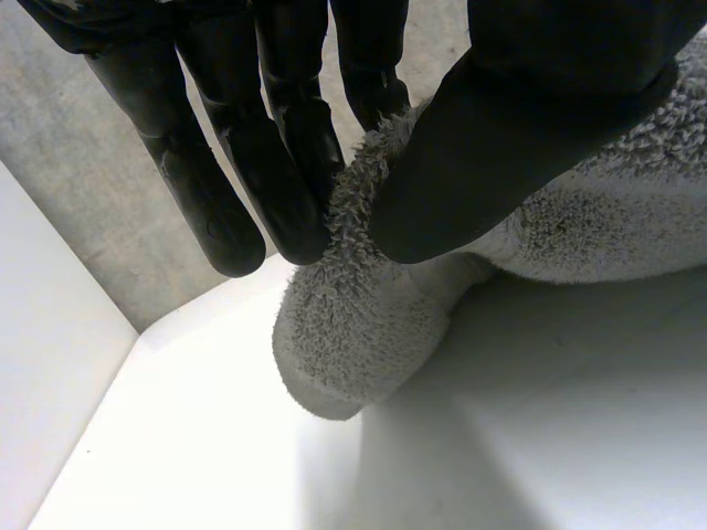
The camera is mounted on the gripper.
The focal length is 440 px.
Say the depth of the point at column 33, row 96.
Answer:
~58.6 cm
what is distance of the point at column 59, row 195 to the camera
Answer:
~62.6 cm
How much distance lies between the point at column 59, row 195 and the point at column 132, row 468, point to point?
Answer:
~46.4 cm
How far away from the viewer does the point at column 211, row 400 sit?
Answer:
~37.8 cm
